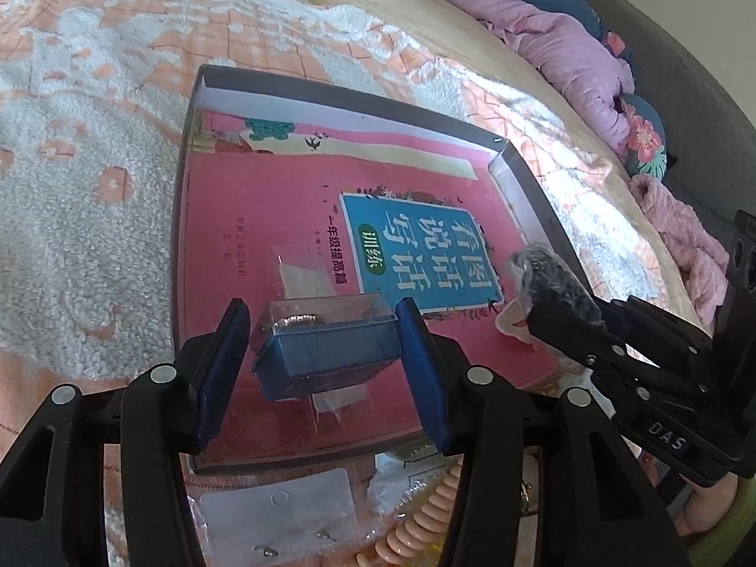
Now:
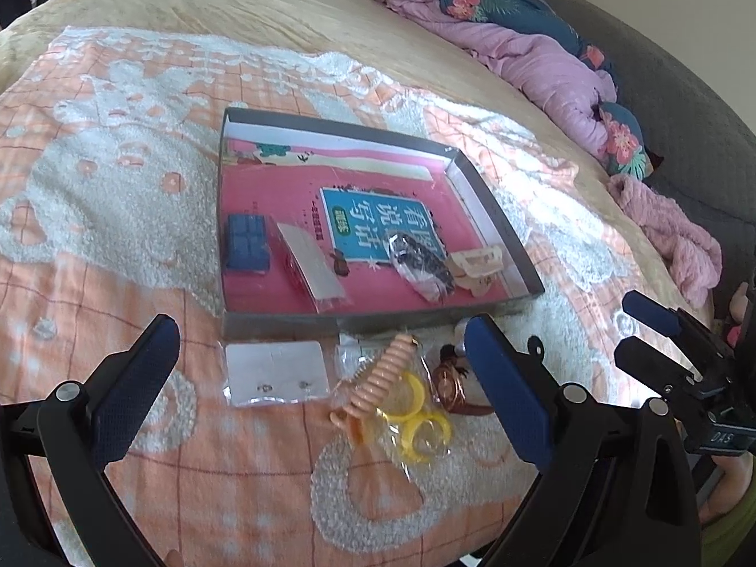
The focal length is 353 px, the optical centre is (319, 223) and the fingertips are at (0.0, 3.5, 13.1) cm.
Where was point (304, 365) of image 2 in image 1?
[322, 506]
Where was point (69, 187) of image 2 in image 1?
out of view
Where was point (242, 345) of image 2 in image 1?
[227, 491]
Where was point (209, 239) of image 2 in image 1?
[167, 285]
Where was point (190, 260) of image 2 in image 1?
[136, 323]
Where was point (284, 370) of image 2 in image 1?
[293, 518]
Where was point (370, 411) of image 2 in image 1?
[414, 556]
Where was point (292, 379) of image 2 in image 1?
[305, 528]
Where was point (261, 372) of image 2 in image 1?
[259, 526]
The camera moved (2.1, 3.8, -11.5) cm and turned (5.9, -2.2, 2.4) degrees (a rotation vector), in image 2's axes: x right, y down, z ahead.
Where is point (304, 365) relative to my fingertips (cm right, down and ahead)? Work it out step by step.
Same point in image 1: (322, 506)
Lens distortion: too large to triangulate
Estimated depth ≈ 21.4 cm
Right of the camera ≈ -1.0 cm
Down from the camera ≈ 9.1 cm
Offset = (right, down, depth) − fingertips = (-1.0, 9.1, 21.4) − (0.0, 3.5, 13.1) = (-1.0, 5.6, 8.3) cm
Would the fingertips close on that exact spot? no
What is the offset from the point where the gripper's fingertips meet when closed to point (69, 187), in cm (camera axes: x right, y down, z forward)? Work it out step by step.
Same point in image 1: out of view, so can't triangulate
Estimated depth ≈ 25.4 cm
Right of the camera ≈ -22.3 cm
Down from the camera ≈ -3.2 cm
Offset = (right, down, depth) − fingertips = (-22.3, -3.2, 25.4) − (0.0, 3.5, 13.1) = (-22.3, -6.7, 12.3) cm
Would the fingertips close on that exact spot? no
